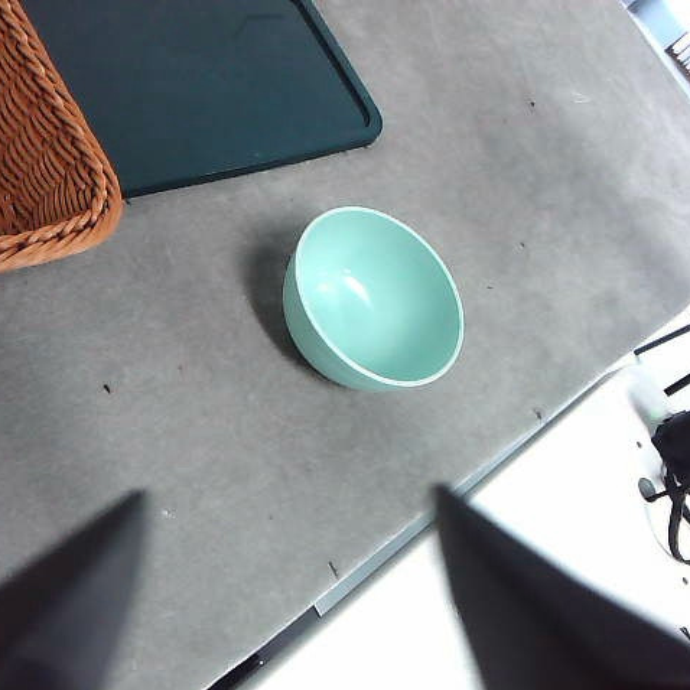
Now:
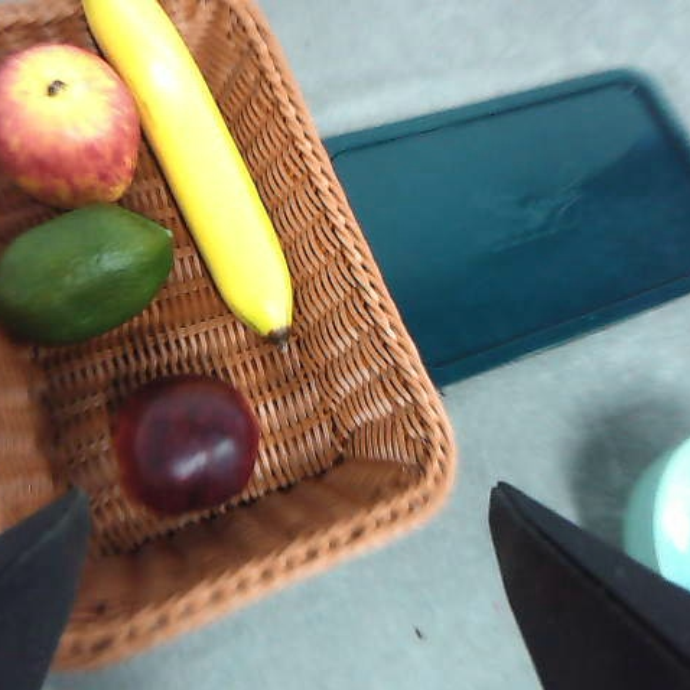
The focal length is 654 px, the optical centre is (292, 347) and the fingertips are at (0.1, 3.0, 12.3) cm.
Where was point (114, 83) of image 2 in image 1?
out of view
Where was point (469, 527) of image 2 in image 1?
[155, 306]
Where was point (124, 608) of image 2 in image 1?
out of view
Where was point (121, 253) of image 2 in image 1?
out of view
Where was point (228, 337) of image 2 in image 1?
out of view
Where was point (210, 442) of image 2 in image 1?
out of view
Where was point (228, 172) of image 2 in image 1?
out of view
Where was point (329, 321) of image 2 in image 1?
[3, 105]
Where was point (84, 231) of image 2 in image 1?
out of view
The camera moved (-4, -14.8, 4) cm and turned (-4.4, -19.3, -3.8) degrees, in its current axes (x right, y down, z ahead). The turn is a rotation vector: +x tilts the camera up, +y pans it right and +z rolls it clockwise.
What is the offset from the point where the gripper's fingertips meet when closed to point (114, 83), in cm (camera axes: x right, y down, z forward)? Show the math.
Same point in image 1: out of view, so can't triangulate
Depth ~ 29.7 cm
Right of the camera = (x - centre x) * depth / focal length = (114 - 292) * 29.7 / 654 = -8.1 cm
Down from the camera = (y - centre y) * depth / focal length = (83 - 347) * 29.7 / 654 = -12.0 cm
From the fingertips = (right, down, depth) - fingertips = (-8.1, -12.0, 29.7) - (0.1, 3.0, 12.3) = (-8.2, -15.0, 17.4) cm
Between the fingers? no
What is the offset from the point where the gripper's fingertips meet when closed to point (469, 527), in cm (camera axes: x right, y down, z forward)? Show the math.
Same point in image 1: (155, 306)
Lens distortion: small
With the camera's turn undone = (155, 306) rotated by (4.4, 19.3, 3.8) degrees = (382, 254)
Parallax in y = 254 - 527 = -273 px
Pixels from centre = 254 - 347 = -93 px
Depth = (focal length * move down - pixels from centre * move ahead) / parallax = (654 * (-14.8) - (-93) * 4) / (-273) = (-9679.2 - (-372)) / (-273) = -9307.2 / (-273) = 34.1 cm
Right of the camera = (x - centre x) * depth / focal length = (469 - 292) * 34.1 / 654 = 9.2 cm
Down from the camera = (y - centre y) * depth / focal length = (527 - 347) * 34.1 / 654 = 9.4 cm
From the fingertips = (right, down, depth) - fingertips = (9.2, 9.4, 34.1) - (0.1, 3.0, 12.3) = (9.1, 6.4, 21.8) cm
Between the fingers? no
